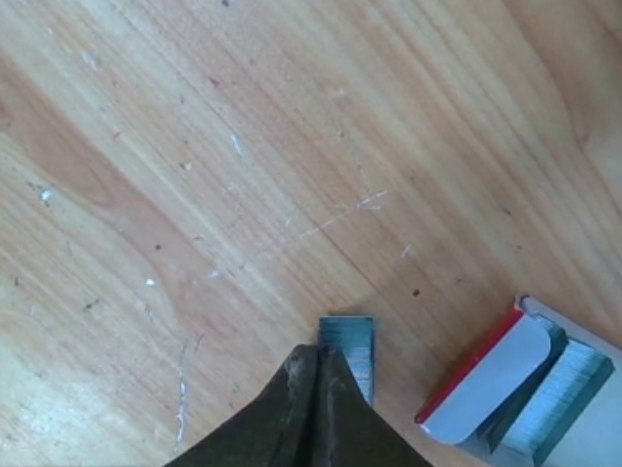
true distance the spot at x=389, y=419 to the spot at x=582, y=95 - 8.8 cm
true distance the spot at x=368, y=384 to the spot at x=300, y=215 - 4.4 cm
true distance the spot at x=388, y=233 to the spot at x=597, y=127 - 4.6 cm
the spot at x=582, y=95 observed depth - 12.0 cm
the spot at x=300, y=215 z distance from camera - 13.9 cm
